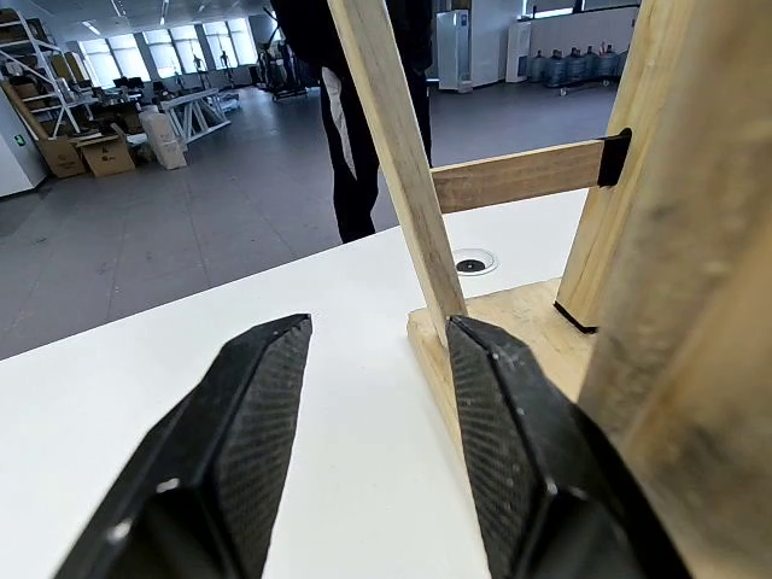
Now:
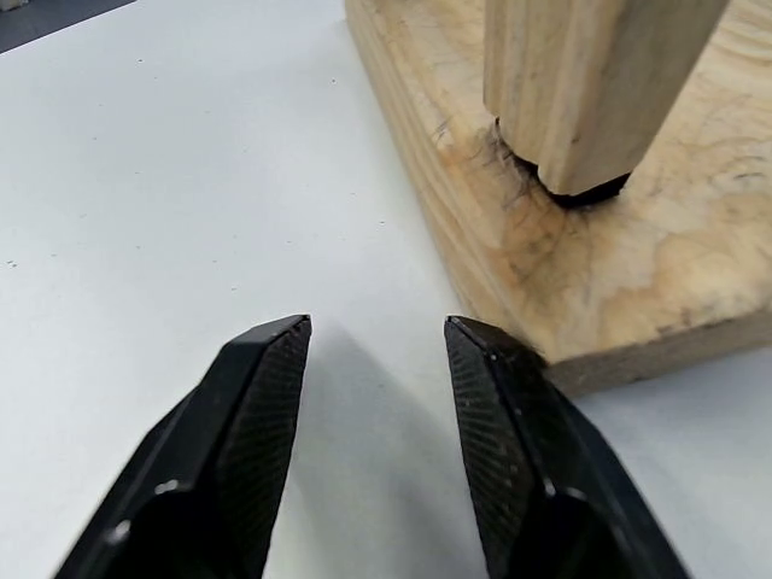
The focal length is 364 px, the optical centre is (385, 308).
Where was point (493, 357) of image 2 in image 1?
on the gripper
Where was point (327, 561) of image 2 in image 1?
out of view
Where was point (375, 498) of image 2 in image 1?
out of view
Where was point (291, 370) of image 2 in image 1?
on the gripper
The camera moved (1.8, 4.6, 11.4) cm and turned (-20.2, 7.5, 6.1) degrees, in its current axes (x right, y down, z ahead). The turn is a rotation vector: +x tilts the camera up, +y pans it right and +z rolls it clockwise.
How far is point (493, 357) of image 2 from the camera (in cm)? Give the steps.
Same point in image 1: it moves with the camera, so can't triangulate
Depth by eye ≈ 6.5 cm
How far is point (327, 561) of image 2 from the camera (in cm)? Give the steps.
Same point in image 1: out of view, so can't triangulate
Depth by eye ≈ 8.1 cm
